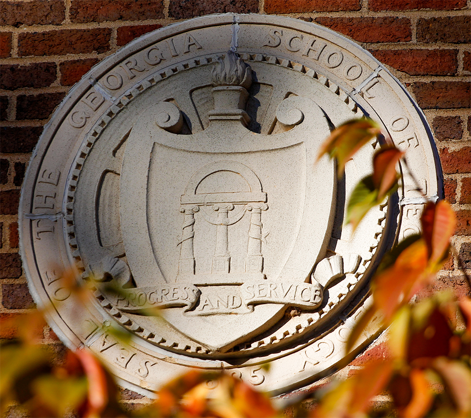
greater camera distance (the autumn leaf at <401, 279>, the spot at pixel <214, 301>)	The spot at pixel <214, 301>.
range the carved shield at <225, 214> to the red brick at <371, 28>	0.50 meters.
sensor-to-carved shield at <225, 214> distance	1.85 meters.
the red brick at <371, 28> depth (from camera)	1.95 meters.
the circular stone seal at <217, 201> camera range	1.86 meters.
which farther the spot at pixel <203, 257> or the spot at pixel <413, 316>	The spot at pixel <203, 257>.
